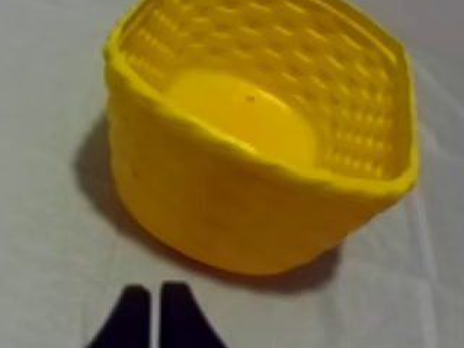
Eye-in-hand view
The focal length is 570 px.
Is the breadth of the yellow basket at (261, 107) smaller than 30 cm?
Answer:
yes
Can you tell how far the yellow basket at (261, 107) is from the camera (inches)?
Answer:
17.6
